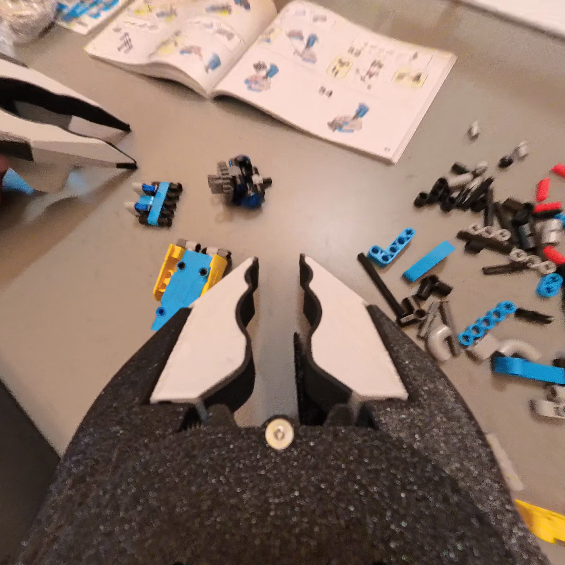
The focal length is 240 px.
Q: Please report the distance between the lens and the blue-and-yellow assembly @ (188, 278). A rough figure will do.
A: 0.15m
Q: Under 0.1m from the camera, the surface at (233, 97)? (Y/N)
A: N
Q: the depth at the surface at (351, 13)? A rough figure will do.
A: 0.24m
Q: Distance of the surface at (92, 359) from the lens? A rough figure will do.
A: 0.16m
Q: Need to know the nearer one: the surface at (225, 196) or the surface at (210, 164).
A: the surface at (225, 196)
Q: What's nearer the camera in this picture, the surface at (23, 457) or the surface at (328, 64)?
A: the surface at (23, 457)
